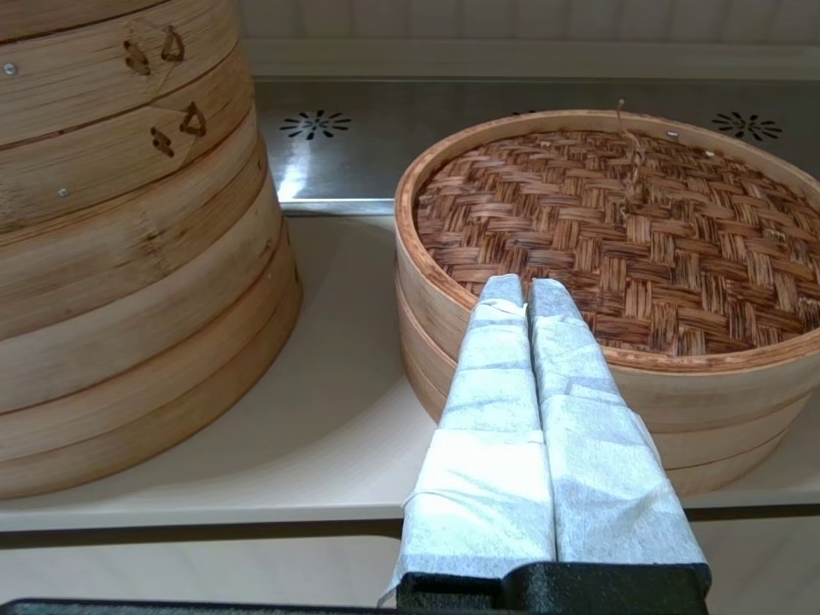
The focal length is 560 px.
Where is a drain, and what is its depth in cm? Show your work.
Pixel: (306, 125)
Opposite edges: (280, 128), (350, 121)
Size in pixels = √((350 - 280)² + (128 - 121)²) = 70 px
True size ≈ 7.4 cm
Distance = focal length × true size / size in pixels = 560 × 7.4 / 70 = 59.2 cm
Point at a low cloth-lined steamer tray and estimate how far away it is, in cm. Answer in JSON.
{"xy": [704, 248], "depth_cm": 29.3}
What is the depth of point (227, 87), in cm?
28.9
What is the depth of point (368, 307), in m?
0.416
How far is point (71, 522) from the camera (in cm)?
30.5
